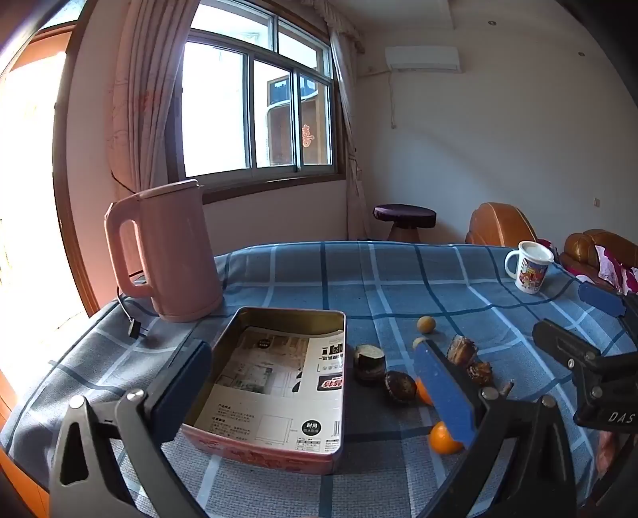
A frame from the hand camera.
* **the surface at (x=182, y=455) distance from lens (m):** 0.16
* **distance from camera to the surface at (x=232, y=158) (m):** 1.33
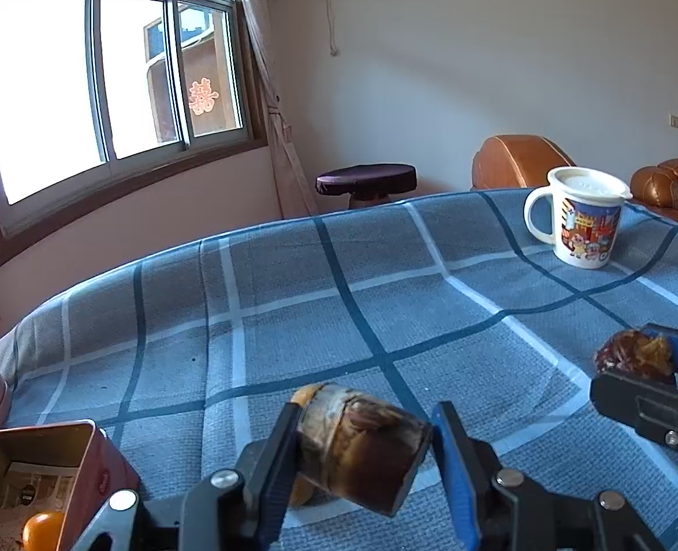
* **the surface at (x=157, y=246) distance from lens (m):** 1.37
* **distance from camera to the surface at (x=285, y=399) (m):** 0.22
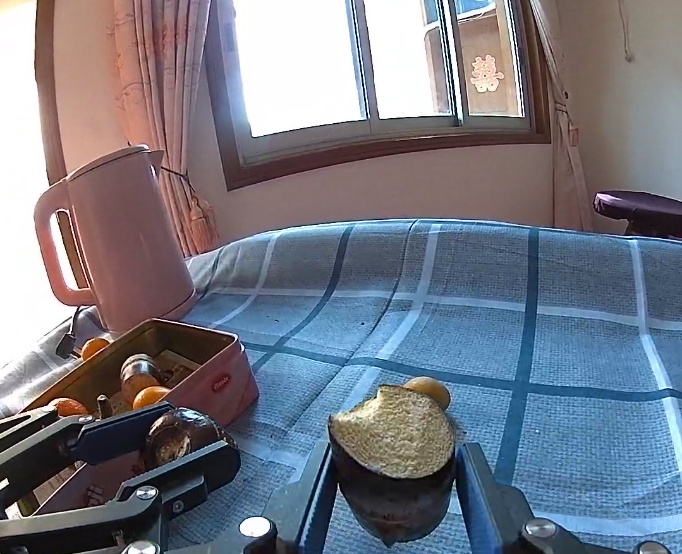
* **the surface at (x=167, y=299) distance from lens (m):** 0.46
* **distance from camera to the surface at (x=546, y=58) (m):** 1.77
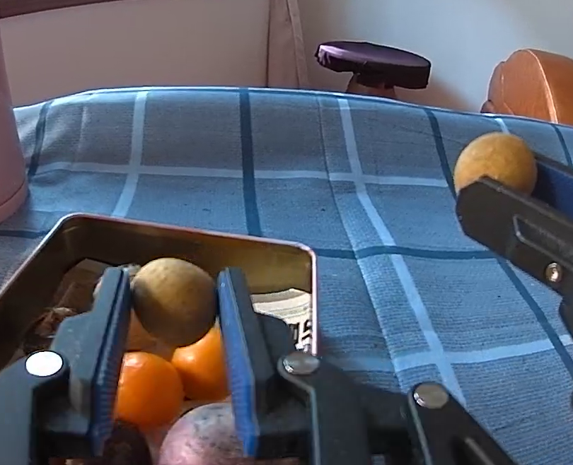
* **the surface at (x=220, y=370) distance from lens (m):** 0.19
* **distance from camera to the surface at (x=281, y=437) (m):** 0.07
